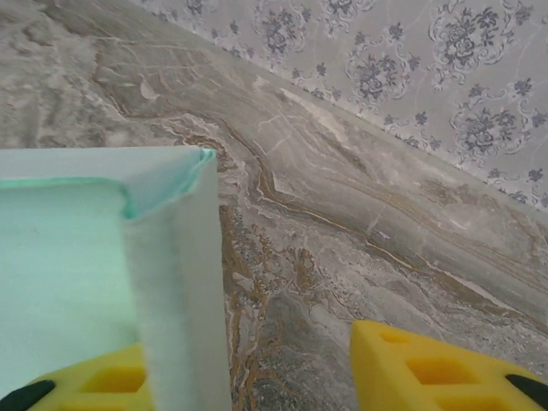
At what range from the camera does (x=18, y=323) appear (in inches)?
3.70

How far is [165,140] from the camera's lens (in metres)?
0.29

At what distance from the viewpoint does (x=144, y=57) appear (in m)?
0.36

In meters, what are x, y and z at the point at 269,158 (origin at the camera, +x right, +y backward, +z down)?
(-0.004, -0.303, -0.040)

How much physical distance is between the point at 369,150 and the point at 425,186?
59mm

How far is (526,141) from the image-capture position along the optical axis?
31.5cm

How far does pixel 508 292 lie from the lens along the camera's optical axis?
257 mm

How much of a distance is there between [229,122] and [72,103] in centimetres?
13.5

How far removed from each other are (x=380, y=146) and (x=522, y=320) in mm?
181

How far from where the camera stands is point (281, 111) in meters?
0.35

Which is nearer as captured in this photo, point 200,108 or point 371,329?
point 371,329

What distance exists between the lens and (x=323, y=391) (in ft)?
0.64

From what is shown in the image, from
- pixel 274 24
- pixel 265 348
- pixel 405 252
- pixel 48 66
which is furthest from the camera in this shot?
pixel 274 24

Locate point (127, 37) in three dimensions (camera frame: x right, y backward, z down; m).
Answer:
(-0.160, -0.385, -0.183)

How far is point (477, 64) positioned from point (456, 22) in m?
0.04

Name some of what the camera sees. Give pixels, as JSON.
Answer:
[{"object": "paper box", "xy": [178, 287]}]

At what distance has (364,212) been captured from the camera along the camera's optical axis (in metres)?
0.28
